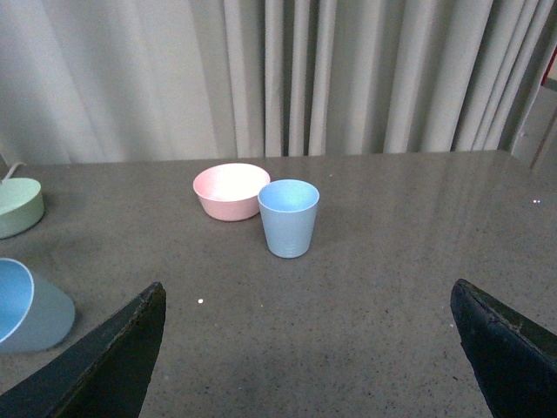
* **the held cup range from camera:** 299 mm
* **side offset the held cup:** left: 224 mm
* **Gripper-view vertical move to the held cup:** down
